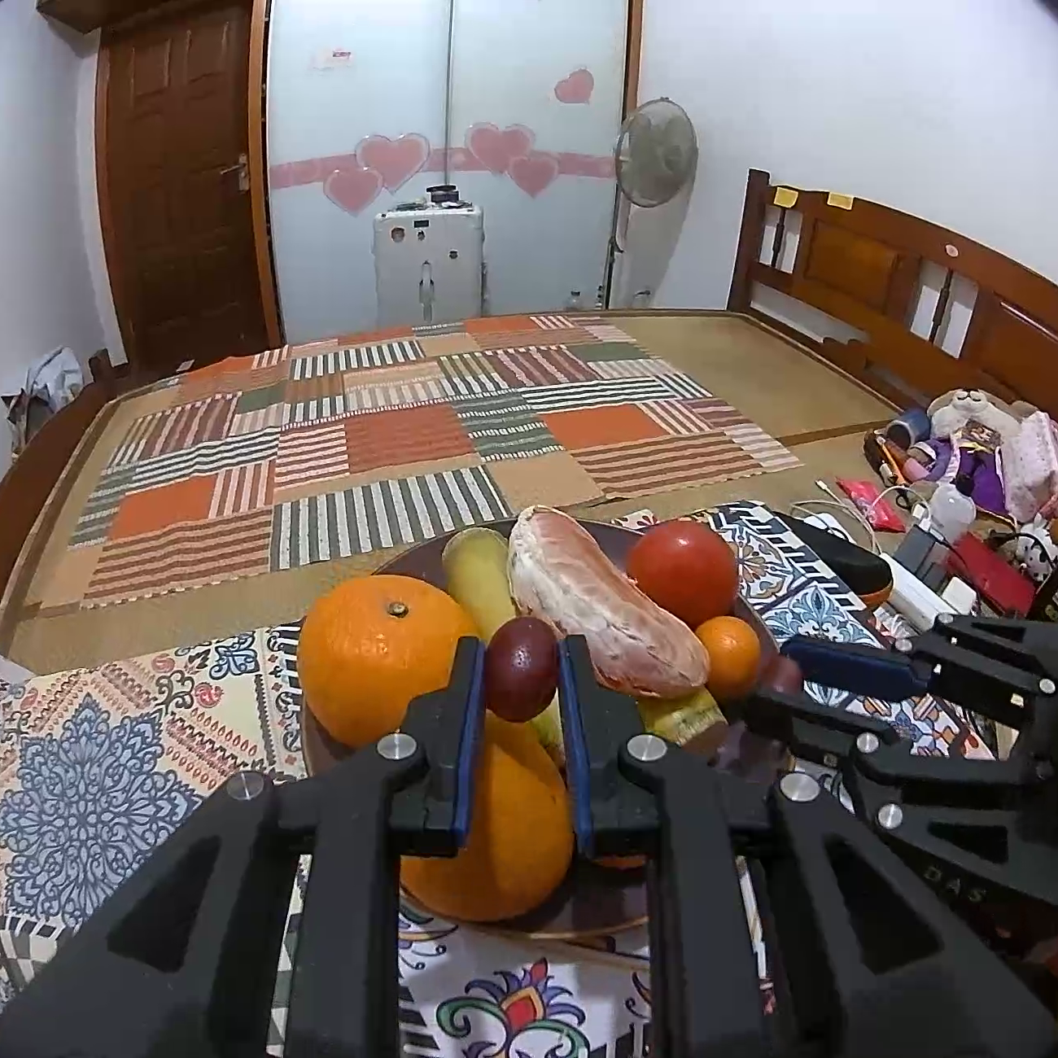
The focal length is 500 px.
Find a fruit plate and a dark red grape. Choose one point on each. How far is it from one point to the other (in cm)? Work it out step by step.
Fruit plate: at (607, 904), depth ≈ 11.9 cm
Dark red grape: at (522, 668), depth ≈ 11.0 cm
Gap in the image plane ≈ 8.8 cm
Depth gap = 11.9 - 11.0 = 0.9 cm
Straight-line distance = √(gap in the image plane² + depth gap²) = √(8.8² + 0.9²) = 8.8 cm
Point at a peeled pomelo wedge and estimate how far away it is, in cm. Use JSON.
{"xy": [603, 611], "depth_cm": 15.2}
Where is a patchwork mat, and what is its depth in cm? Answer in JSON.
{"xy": [404, 440], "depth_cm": 72.3}
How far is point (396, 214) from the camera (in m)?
1.34
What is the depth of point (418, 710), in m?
0.09
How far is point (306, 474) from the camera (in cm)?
65.1
